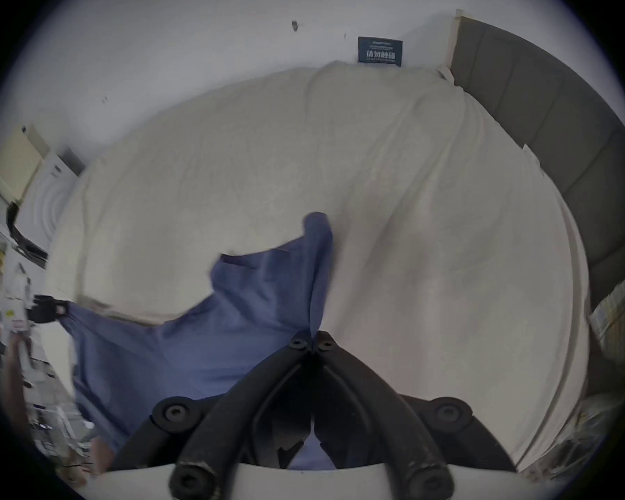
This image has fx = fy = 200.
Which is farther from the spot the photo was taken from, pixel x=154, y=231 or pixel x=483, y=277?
pixel x=154, y=231
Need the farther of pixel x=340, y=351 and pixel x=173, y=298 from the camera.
pixel x=173, y=298
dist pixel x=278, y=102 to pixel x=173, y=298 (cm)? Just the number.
45.6
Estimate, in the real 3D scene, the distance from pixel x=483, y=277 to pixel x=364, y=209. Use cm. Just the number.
17.0
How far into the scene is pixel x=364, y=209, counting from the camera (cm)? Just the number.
22.6
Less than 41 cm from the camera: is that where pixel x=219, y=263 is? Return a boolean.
true
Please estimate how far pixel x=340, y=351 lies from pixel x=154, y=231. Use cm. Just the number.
34.4
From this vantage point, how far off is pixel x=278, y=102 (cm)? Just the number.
37.7
